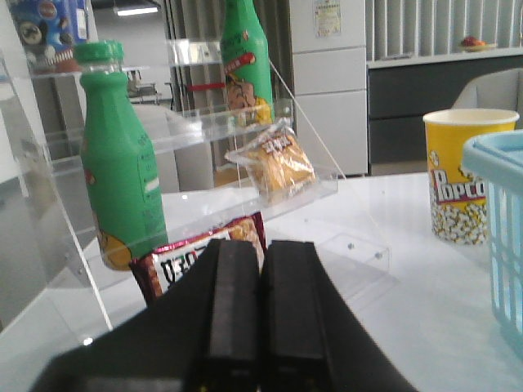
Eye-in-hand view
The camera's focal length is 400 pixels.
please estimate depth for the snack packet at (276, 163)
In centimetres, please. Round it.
51 centimetres
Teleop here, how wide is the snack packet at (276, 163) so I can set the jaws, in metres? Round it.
0.08 metres
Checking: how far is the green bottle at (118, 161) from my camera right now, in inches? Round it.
14 inches
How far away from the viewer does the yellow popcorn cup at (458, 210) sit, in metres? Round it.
0.56 metres
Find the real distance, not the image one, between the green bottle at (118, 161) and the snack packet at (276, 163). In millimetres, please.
209 millimetres
